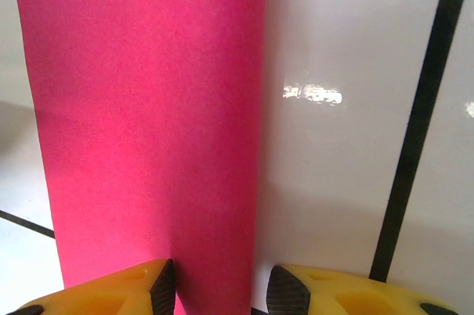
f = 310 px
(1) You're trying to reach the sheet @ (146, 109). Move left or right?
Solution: Easy: left.
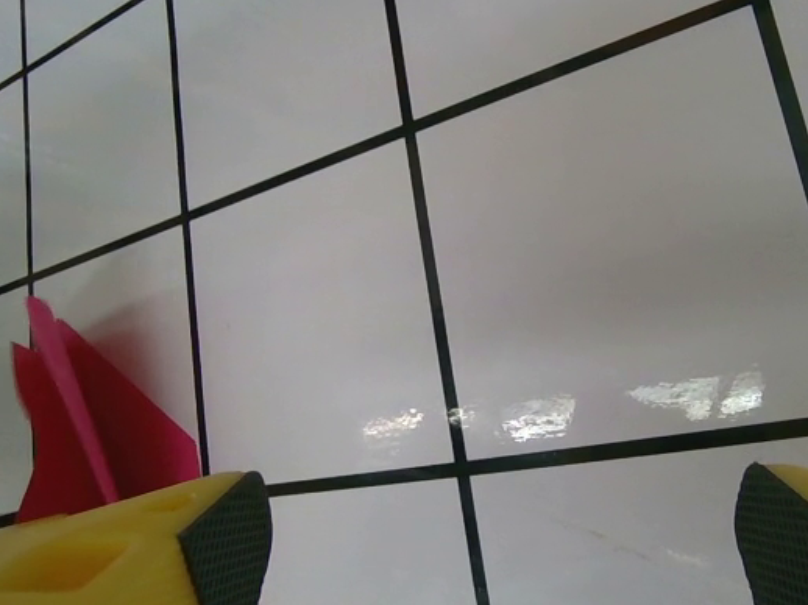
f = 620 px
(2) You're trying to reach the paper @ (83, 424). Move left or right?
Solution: Easy: left.
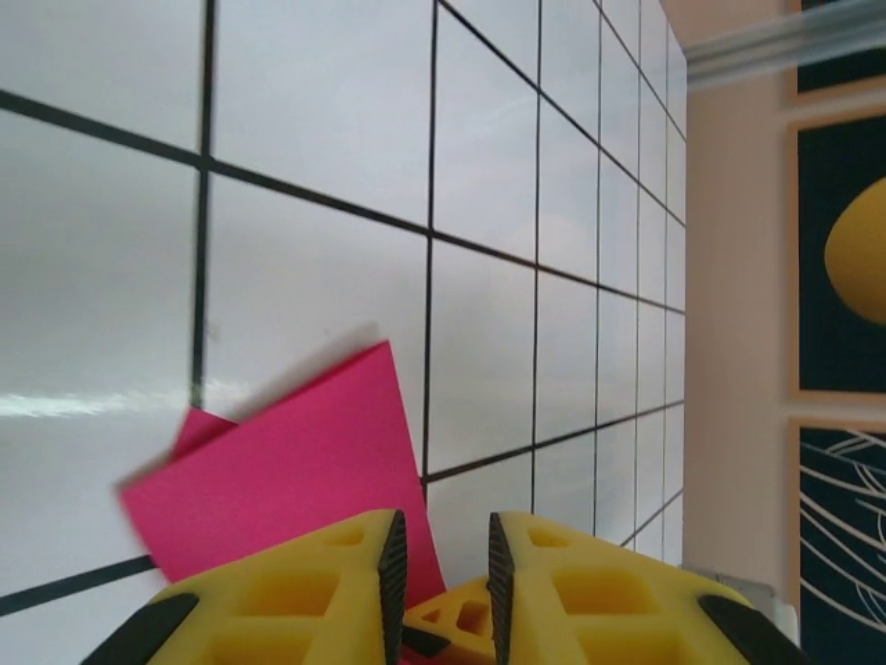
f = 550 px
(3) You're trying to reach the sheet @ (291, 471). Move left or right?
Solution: Easy: left.
